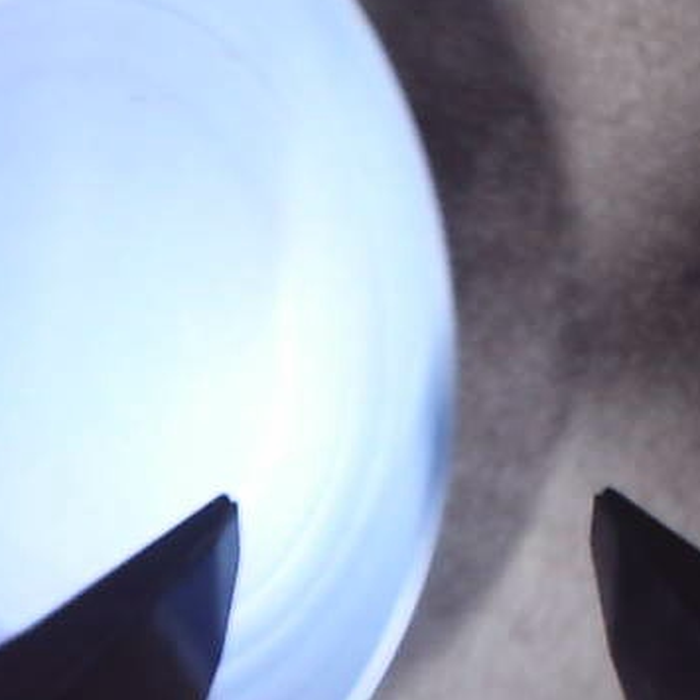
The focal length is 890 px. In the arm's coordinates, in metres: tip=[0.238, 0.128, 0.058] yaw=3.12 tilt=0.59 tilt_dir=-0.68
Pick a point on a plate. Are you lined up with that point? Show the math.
Plate: at (66, 290)
Where the gripper would land: (516, 472)
Error right in the image ~ -0.102 m
Error up in the image ~ 0.030 m
Image right, in the arm's axes = (cos(yaw), sin(yaw)) = (cos(3.12), sin(3.12)) = (-1.000, 0.022)
Image up, in the arm's axes = (-sin(yaw), cos(yaw)) = (-0.022, -1.000)
Move = error right * image right + error up * image up = -0.102 * (-1.000, 0.022) + 0.030 * (-0.022, -1.000) = (0.101, -0.032) m
New position = tip + move = (0.238, 0.128) + (0.101, -0.032) = (0.339, 0.096) m
Distance to move = sqrt(0.101**2 + (-0.032)**2) = 0.106 m
Lined up (within 0.02 m)? 0.106 >= 0.02, so no
